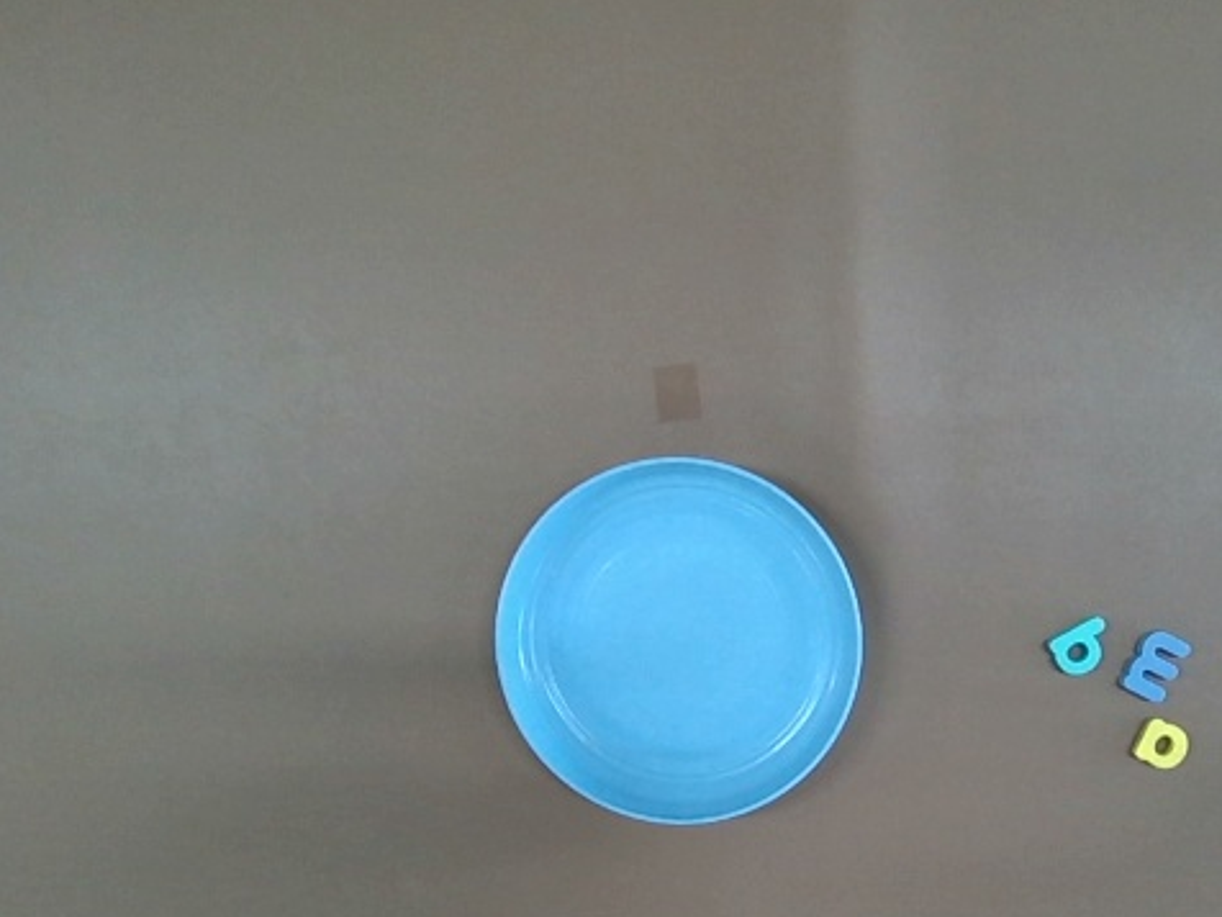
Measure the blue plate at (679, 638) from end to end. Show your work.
Actual size ≈ 19.8 cm
Endpoints: (679, 458), (679, 823)
Apparent size = 823 - 458 = 365 px
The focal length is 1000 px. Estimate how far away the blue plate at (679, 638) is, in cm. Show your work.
Depth = focal length * actual size / apparent size = 1000 * 19.8 / 365 = 54.2 cm
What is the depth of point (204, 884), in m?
0.591
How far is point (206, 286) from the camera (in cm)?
55.2
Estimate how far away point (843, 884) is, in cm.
56.5
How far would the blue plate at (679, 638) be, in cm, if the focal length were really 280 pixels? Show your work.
Depth = focal length * actual size / apparent size = 280 * 19.8 / 365 = 15.2 cm
